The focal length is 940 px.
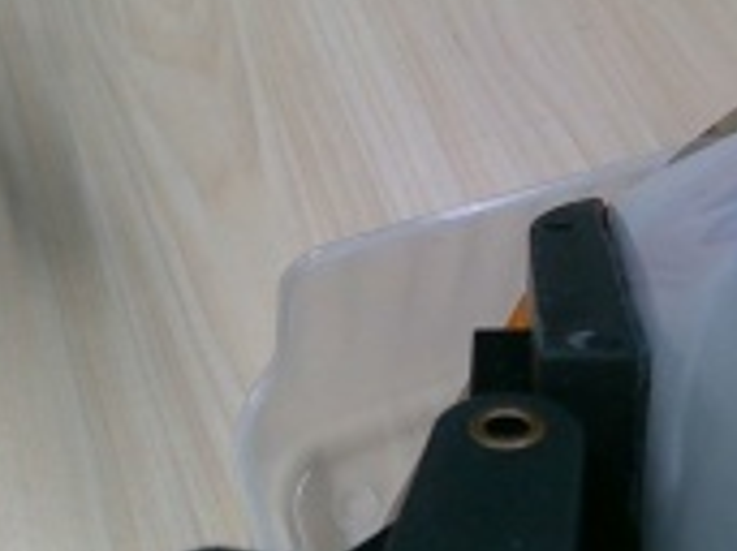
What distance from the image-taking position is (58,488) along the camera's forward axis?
0.27 meters

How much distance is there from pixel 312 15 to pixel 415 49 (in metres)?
0.04

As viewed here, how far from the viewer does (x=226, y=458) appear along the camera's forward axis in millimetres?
271

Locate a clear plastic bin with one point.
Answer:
[342,337]

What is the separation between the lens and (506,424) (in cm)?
7.3

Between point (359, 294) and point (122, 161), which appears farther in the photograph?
point (122, 161)

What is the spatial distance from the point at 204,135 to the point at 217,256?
0.154 feet

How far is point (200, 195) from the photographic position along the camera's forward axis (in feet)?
1.02

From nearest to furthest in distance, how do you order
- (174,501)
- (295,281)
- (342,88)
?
(295,281), (174,501), (342,88)

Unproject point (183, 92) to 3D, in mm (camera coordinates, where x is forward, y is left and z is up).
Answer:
(331, 62, 63)

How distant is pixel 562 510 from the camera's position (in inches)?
2.45

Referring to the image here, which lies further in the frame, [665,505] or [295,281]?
[295,281]

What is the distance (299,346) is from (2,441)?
0.10 meters

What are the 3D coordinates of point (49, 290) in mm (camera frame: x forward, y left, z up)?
(293, 92, -4)

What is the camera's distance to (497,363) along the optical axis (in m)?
0.10

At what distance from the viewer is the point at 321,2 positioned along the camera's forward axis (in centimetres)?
35.6

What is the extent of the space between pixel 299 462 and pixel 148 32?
16.7cm

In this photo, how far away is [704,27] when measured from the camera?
36.4cm
